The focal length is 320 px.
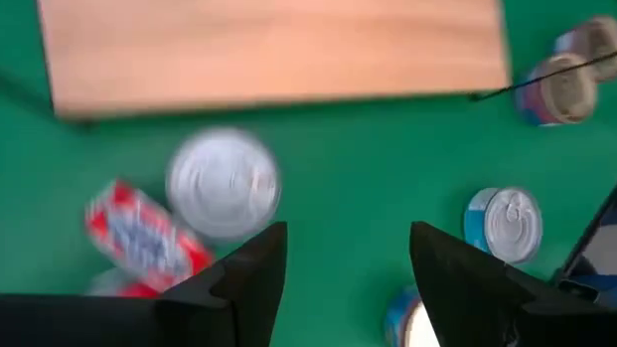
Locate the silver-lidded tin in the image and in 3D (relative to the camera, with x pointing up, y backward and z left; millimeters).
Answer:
(223, 184), at (-9, -251, 66)

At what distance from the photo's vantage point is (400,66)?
11.24 inches

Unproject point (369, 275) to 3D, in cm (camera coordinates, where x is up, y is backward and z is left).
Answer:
(-10.4, -32.4, -6.2)

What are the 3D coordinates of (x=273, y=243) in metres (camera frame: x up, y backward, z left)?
(-0.019, -0.088, 0.010)

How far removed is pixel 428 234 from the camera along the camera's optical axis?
0.300 feet

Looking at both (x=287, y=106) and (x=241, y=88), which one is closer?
(x=241, y=88)

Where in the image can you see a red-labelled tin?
(143, 236)

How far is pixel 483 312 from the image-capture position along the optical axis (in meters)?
0.07

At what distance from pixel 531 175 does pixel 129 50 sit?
449mm

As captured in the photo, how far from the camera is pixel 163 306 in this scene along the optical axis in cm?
4.5

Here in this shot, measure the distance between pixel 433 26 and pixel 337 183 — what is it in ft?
0.56

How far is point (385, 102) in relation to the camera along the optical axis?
0.33m

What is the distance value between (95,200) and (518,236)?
0.42 m

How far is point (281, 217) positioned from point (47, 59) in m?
0.20

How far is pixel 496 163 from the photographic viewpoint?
1.251 feet

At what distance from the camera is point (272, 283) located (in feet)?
0.28

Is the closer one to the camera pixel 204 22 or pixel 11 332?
pixel 11 332

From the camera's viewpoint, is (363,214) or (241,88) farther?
(363,214)

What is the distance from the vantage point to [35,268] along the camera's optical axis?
0.767 ft
